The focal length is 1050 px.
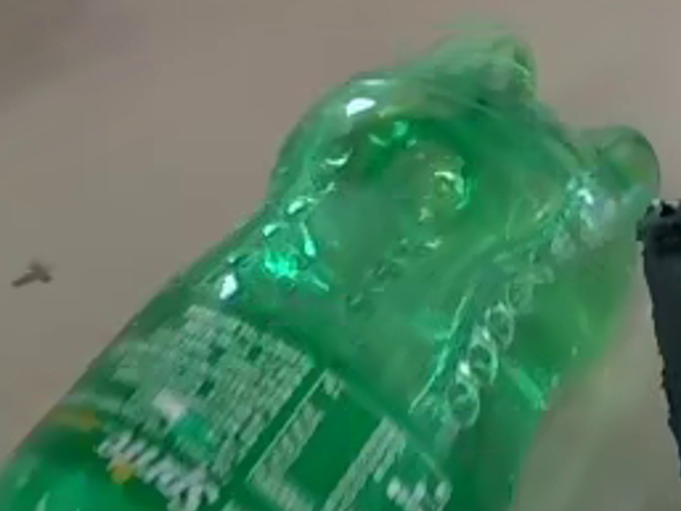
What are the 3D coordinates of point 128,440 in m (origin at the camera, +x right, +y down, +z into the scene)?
(-0.025, 0.022, 0.124)

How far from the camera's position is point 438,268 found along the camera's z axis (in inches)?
5.88

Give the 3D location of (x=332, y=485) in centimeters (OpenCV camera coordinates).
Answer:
(-0.1, 2.6, 12.4)

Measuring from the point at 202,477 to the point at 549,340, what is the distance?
0.058m

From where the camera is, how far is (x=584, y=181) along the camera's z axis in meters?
0.167

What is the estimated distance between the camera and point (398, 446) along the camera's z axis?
129mm

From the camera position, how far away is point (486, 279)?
151 mm

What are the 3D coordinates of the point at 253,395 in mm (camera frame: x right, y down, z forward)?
(-11, 17, 128)

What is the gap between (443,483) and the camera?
13.1cm

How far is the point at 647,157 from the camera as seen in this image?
182 mm

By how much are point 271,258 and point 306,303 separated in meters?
0.011

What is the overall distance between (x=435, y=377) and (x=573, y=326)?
32 millimetres

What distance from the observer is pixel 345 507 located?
0.404 ft

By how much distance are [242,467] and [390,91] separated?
0.230 feet

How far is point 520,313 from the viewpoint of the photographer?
0.152 metres

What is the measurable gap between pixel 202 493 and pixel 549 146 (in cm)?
8.0

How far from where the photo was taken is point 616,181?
17.2 centimetres

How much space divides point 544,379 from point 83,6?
161mm
